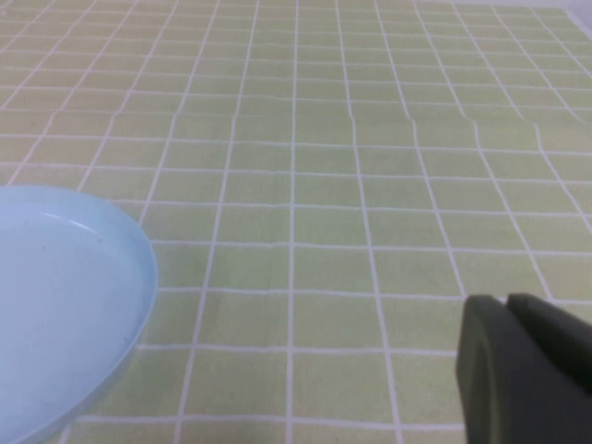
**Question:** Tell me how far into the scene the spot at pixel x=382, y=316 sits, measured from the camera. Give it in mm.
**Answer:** It's roughly 340 mm from the lens.

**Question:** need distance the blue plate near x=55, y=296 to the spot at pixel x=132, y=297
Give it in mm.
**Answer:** It's about 46 mm.

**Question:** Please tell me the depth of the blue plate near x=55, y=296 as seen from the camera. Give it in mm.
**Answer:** The blue plate near x=55, y=296 sits about 338 mm away.

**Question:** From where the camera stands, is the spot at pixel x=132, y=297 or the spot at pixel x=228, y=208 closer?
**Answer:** The spot at pixel x=132, y=297.

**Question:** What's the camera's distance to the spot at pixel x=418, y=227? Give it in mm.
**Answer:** Roughly 409 mm.

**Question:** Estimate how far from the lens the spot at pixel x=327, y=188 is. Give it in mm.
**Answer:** Around 443 mm.

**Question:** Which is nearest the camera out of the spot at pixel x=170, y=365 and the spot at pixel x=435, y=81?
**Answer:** the spot at pixel x=170, y=365

